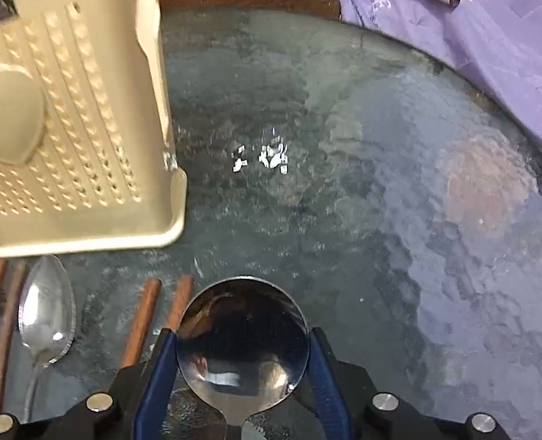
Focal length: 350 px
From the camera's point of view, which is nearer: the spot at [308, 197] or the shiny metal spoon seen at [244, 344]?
shiny metal spoon seen at [244, 344]
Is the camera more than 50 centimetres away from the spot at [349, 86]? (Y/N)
N
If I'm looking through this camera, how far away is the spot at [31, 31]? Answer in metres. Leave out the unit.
0.084
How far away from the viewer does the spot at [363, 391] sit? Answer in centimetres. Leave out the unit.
8.0
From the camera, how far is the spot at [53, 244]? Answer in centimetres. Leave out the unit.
17.8
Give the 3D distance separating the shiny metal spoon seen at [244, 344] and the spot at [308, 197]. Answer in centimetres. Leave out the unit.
12.7
